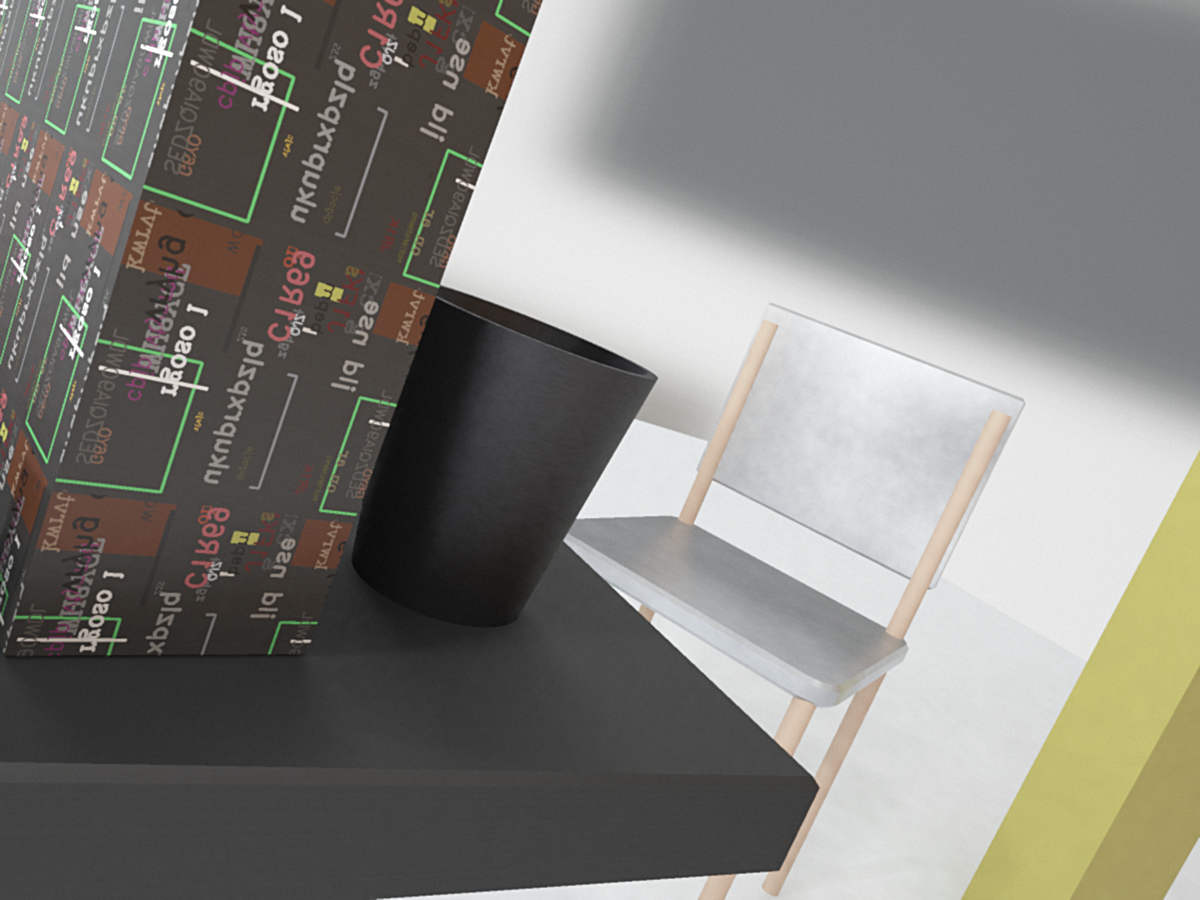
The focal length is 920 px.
more distant of the point at (10, 352) / the cup at (489, 459) - the cup at (489, 459)
the point at (593, 531) depth estimate - 126.6 centimetres
depth gap the point at (819, 711) vs the point at (157, 72) - 214.1 centimetres
